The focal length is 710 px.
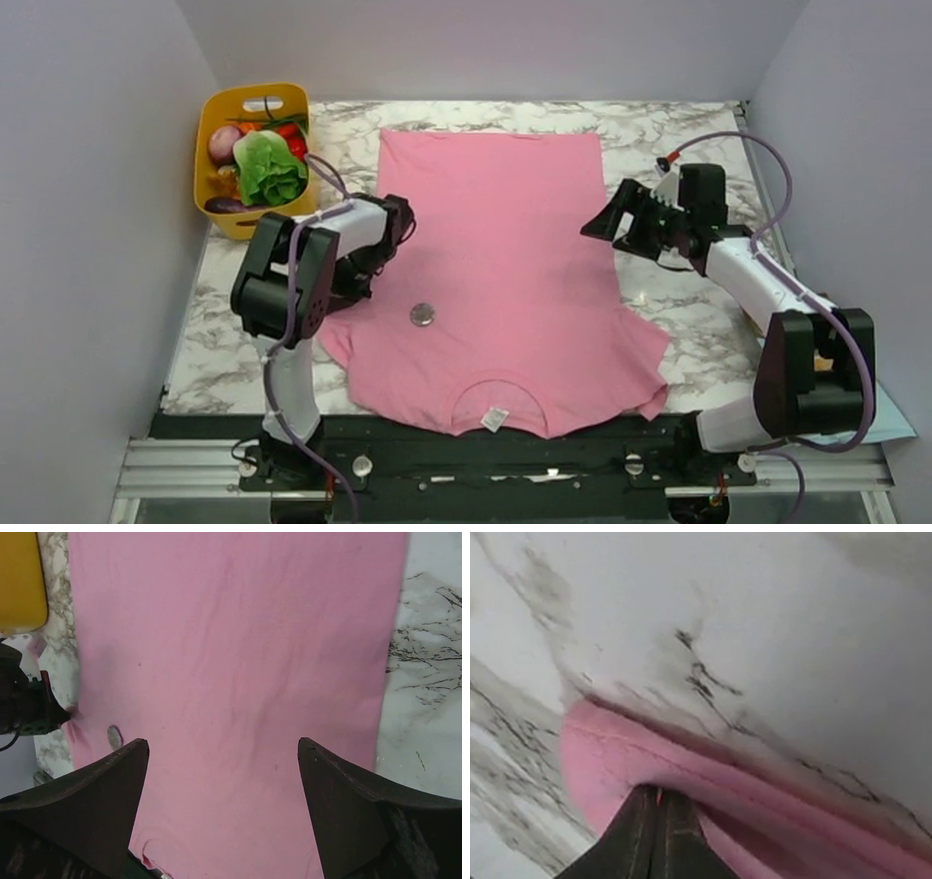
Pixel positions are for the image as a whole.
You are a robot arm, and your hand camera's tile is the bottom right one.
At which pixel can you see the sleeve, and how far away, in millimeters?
[832,853], 128 millimeters

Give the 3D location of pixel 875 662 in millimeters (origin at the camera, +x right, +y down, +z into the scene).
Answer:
(24, -6, 99)

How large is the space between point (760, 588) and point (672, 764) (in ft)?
0.16

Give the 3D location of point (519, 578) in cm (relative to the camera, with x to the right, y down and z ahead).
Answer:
(-3.7, -2.6, 14.2)

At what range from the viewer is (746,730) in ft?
0.41

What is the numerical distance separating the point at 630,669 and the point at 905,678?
58 mm

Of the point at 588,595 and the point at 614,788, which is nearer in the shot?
the point at 588,595

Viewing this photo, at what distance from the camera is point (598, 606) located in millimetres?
131

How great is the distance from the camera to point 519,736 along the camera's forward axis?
190 mm

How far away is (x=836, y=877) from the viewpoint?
13.2 centimetres

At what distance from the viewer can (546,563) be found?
133 mm

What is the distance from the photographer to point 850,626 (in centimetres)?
9.8

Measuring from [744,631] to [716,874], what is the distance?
0.04m

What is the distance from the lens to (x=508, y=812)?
23.4 centimetres

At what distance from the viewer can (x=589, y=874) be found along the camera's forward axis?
0.10 metres

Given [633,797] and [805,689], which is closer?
[805,689]

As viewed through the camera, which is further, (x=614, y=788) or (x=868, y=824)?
(x=614, y=788)
